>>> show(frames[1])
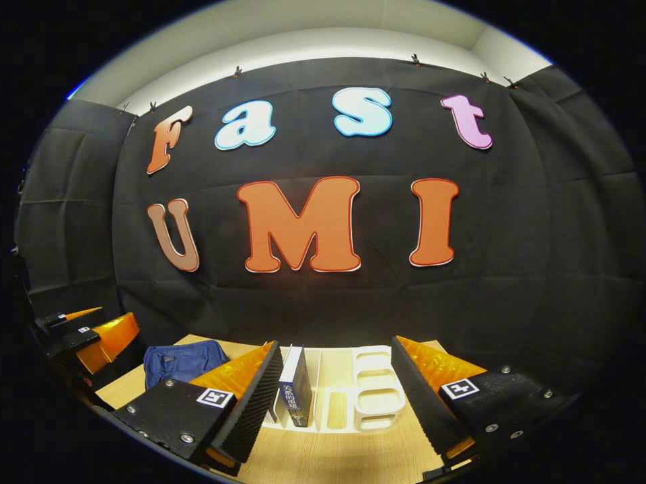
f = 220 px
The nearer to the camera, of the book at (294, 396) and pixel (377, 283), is the book at (294, 396).
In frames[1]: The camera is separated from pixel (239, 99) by 553 mm.
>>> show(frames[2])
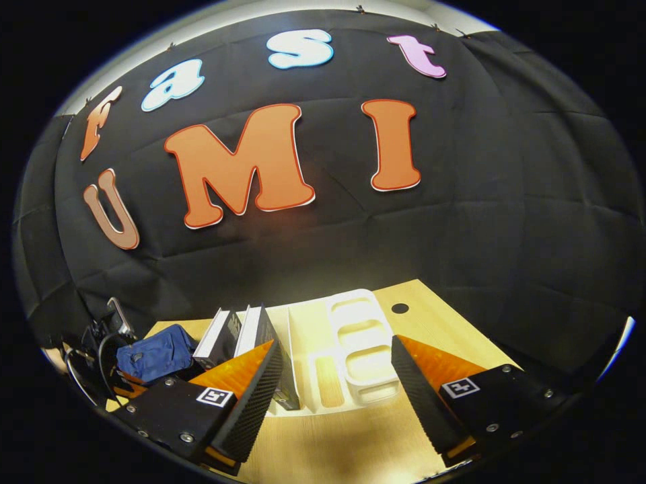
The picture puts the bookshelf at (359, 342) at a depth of 310 mm.
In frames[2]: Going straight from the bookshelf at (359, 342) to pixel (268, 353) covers 232 mm.
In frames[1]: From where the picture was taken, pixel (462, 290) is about 619 mm away.
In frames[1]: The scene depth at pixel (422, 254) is 599 mm.
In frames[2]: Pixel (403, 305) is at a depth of 579 mm.
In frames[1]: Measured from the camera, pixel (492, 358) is 519 mm away.
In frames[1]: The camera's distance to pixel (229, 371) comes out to 95 mm.
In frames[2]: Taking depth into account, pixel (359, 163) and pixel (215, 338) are 509 mm apart.
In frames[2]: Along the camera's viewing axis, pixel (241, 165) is 455 mm out.
